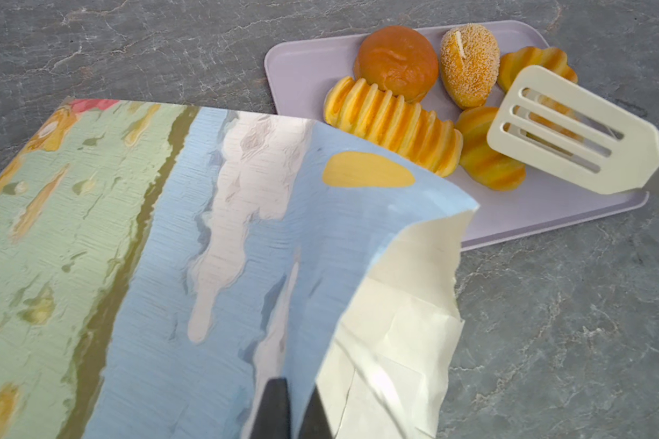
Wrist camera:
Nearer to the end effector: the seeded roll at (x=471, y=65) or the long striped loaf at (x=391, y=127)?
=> the long striped loaf
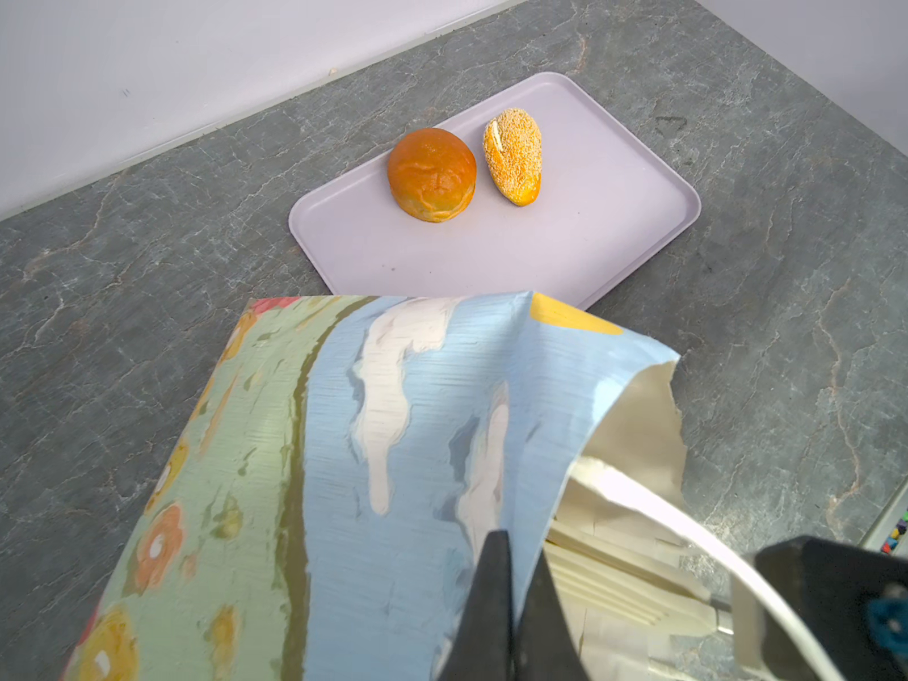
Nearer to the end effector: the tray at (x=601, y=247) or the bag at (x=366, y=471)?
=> the bag
